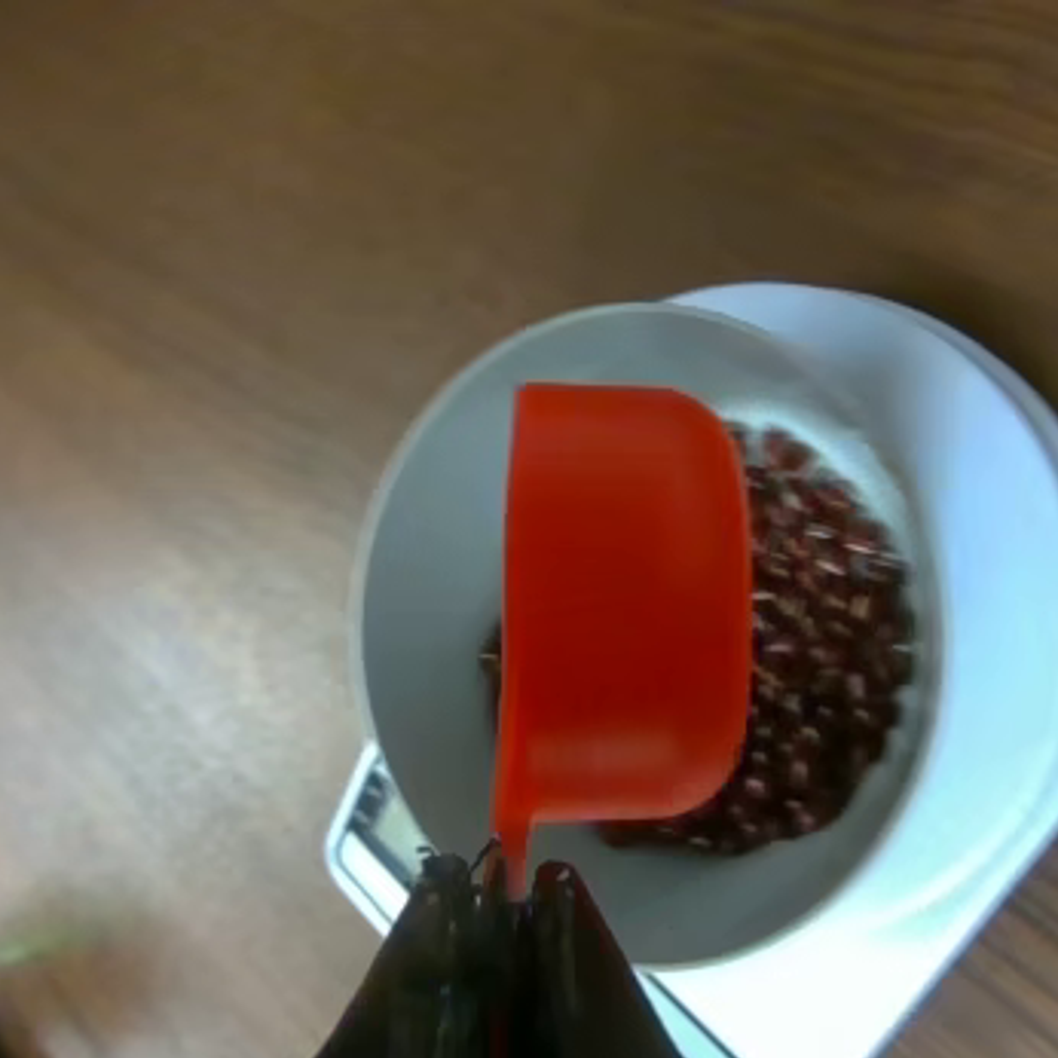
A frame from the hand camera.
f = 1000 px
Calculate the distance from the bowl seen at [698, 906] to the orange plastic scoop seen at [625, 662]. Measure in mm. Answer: 84 millimeters
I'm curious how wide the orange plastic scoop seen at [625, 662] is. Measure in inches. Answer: 1.3 inches
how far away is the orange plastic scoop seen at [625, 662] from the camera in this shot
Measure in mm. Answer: 128 millimeters
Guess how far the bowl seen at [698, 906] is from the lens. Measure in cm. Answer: 18.9 centimeters
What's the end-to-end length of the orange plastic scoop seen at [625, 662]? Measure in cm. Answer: 5.8 centimeters
